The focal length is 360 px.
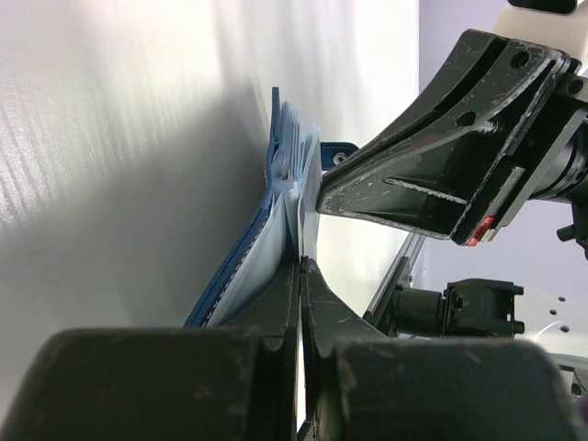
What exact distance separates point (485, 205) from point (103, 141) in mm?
176

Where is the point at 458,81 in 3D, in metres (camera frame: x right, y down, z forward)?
(0.081, -0.070, 0.179)

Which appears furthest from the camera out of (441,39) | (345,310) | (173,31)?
(441,39)

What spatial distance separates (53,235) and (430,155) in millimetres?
164

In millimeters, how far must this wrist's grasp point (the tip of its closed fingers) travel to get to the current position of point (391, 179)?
67

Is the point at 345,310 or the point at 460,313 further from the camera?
the point at 460,313

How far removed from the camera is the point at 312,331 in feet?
0.246

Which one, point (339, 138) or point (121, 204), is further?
point (339, 138)

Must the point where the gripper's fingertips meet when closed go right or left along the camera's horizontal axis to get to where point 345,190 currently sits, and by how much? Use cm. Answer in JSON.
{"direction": "right", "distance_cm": 2.2}

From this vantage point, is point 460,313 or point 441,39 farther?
point 441,39

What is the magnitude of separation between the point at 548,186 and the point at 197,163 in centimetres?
19.8

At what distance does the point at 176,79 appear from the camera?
14.7 centimetres

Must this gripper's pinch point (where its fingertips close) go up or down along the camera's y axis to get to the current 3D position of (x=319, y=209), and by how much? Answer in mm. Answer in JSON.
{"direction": "up", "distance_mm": 25}

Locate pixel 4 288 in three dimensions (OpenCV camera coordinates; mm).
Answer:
(-81, 18, 98)

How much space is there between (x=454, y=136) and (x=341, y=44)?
172 millimetres

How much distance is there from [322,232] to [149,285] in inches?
6.64

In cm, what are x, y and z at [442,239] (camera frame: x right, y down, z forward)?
(7.9, 1.0, 19.8)

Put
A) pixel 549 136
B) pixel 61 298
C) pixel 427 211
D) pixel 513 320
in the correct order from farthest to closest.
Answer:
pixel 513 320 > pixel 427 211 > pixel 549 136 > pixel 61 298

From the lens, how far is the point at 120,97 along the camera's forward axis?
0.410 feet

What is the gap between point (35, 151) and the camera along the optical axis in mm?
102

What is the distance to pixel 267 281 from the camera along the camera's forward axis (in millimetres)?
120

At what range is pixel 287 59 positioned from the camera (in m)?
0.223

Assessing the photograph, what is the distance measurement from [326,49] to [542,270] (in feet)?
2.144

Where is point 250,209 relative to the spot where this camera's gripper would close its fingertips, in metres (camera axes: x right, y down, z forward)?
(-0.028, -0.026, 0.050)

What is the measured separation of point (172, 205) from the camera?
14.9cm

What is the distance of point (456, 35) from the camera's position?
602 millimetres

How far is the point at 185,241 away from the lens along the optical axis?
0.157m
